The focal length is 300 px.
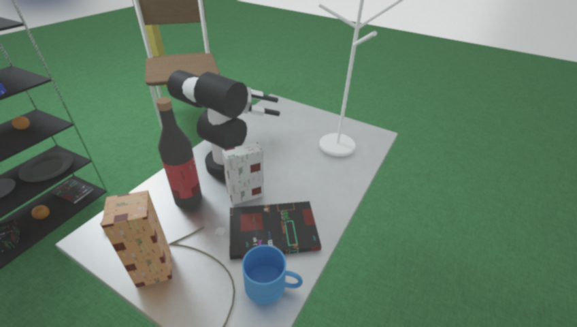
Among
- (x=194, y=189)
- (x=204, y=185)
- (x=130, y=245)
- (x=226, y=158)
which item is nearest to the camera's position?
(x=130, y=245)

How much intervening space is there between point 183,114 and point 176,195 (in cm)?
174.4

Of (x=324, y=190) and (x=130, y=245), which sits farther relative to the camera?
(x=324, y=190)

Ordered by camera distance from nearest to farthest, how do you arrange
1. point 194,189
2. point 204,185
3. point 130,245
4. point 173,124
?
point 130,245
point 173,124
point 194,189
point 204,185

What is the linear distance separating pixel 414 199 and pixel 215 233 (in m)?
1.339

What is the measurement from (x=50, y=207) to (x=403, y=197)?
6.305ft

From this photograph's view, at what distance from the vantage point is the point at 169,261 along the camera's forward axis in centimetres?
66.2

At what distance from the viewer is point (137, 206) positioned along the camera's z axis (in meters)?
0.538

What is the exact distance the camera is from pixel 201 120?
32.83 inches

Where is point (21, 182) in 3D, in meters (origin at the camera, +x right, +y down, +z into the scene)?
(-1.253, 0.088, 1.412)

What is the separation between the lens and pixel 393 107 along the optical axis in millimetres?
2572

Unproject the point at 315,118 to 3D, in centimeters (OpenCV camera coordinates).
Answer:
(10.6, -17.5, 118.5)

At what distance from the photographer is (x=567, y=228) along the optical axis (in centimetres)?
160.7

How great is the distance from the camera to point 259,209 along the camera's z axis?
794 millimetres

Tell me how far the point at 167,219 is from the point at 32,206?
4.330ft

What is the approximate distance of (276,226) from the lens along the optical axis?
752 mm

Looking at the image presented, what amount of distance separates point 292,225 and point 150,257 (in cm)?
32.8

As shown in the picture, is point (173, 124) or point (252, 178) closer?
point (173, 124)

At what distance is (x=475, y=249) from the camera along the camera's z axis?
1.483m

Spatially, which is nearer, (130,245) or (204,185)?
(130,245)

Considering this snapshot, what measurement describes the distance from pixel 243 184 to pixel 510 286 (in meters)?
1.327

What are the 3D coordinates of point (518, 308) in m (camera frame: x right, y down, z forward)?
(0.966, 0.609, 1.263)

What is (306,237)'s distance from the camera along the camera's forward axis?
73.0 centimetres
